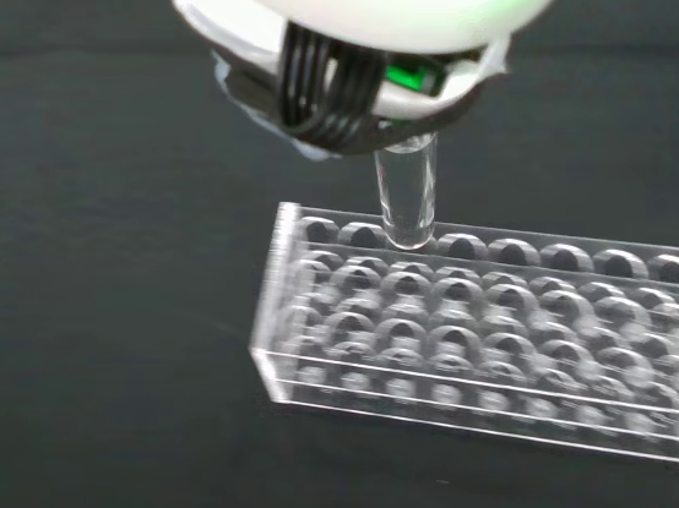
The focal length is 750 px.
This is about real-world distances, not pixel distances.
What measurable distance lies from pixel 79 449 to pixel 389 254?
7.72 inches

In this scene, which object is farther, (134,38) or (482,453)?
(134,38)

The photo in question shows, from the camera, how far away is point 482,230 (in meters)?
0.44

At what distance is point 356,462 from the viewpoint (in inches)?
15.00

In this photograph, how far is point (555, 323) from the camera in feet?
1.32

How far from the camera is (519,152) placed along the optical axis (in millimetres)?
464

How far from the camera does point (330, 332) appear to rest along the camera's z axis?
1.332 feet

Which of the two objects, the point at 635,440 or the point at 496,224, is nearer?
the point at 635,440

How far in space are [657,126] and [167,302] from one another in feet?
1.03

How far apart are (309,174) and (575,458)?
0.22 meters

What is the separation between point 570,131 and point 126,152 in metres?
0.28

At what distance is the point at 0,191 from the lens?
480mm

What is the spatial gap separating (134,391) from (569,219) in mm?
264

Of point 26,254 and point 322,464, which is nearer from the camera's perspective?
point 322,464

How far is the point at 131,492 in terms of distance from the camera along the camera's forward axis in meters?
0.38

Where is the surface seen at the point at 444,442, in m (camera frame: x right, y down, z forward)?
(0.053, 0.096, 0.382)

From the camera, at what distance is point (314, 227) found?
433 millimetres

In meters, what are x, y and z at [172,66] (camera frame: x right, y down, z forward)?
(-0.116, -0.131, 0.520)

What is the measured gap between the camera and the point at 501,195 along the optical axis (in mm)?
450

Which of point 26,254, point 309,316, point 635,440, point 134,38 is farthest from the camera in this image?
point 134,38

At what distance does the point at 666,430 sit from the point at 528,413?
65 millimetres

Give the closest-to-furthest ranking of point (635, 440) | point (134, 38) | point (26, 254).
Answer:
1. point (635, 440)
2. point (26, 254)
3. point (134, 38)

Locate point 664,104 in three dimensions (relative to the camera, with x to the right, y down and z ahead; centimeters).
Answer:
(20.3, -9.4, 47.2)
